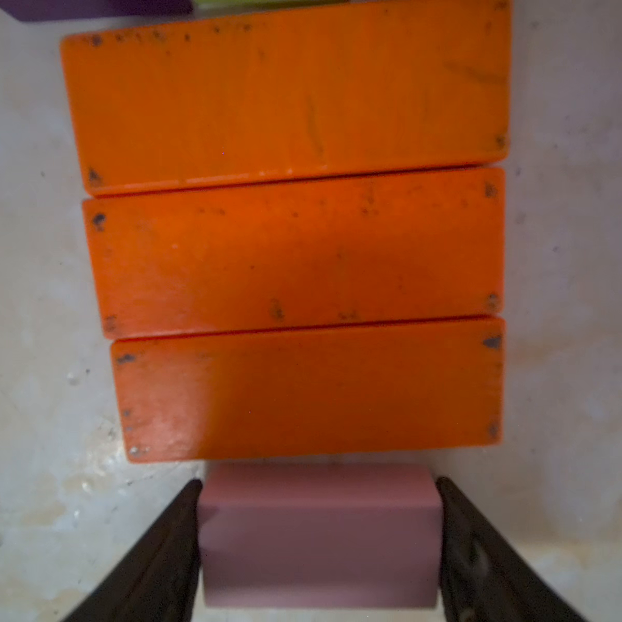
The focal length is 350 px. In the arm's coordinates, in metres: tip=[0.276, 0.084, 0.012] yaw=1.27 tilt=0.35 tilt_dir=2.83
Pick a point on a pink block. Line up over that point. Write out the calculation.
Pink block: pixel (316, 536)
Spot straight below the gripper: (314, 506)
Error right in the picture ≈ 0.001 m
Error up in the picture ≈ 0.000 m
Picture right, in the arm's axes = (cos(yaw), sin(yaw)) = (cos(1.27), sin(1.27)) = (0.296, 0.955)
Picture up, in the arm's axes = (-sin(yaw), cos(yaw)) = (-0.955, 0.296)
Move = error right × picture right + error up × picture up = 0.001 × (0.296, 0.955) + 0.000 × (-0.955, 0.296) = (0.000, 0.001) m
Goal = tip + move = (0.276, 0.084) + (0.000, 0.001) = (0.276, 0.085) m
Distance to move = √(0.000² + 0.001²) = 0.001 m
Lined up before the move (within 0.02 m)? 0.001 < 0.02, so yes
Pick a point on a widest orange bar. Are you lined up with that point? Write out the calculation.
Widest orange bar: pixel (343, 89)
Spot straight below the gripper: (314, 506)
Error right in the picture ≈ 0.005 m
Error up in the picture ≈ 0.094 m
Picture right, in the arm's axes = (cos(yaw), sin(yaw)) = (cos(1.27), sin(1.27)) = (0.296, 0.955)
Picture up, in the arm's axes = (-sin(yaw), cos(yaw)) = (-0.955, 0.296)
Move = error right × picture right + error up × picture up = 0.005 × (0.296, 0.955) + 0.094 × (-0.955, 0.296) = (-0.088, 0.033) m
Goal = tip + move = (0.276, 0.084) + (-0.088, 0.033) = (0.188, 0.117) m
Distance to move = √((-0.088)² + 0.033²) = 0.094 m
Lined up (within 0.02 m)? 0.094 ≥ 0.02, so no
